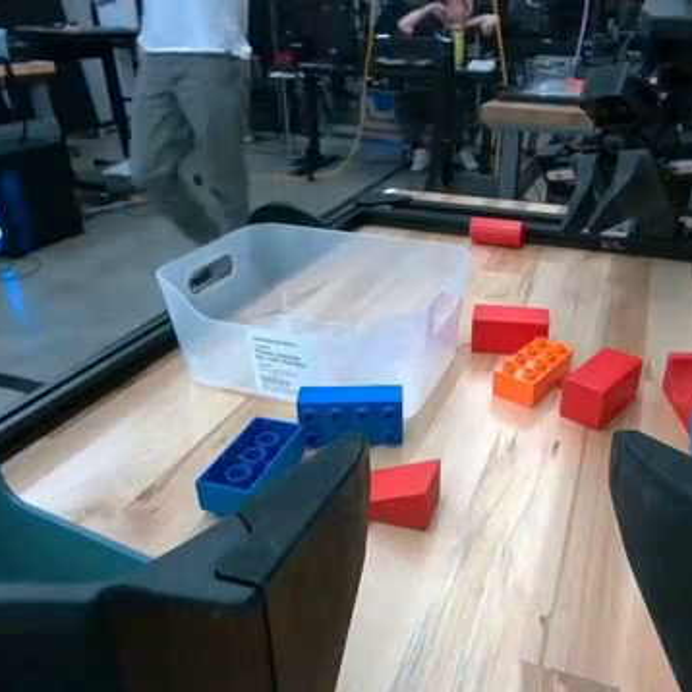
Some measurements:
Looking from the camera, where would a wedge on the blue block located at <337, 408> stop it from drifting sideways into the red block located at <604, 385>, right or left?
right
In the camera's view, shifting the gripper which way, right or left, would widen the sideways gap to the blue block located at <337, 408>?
right
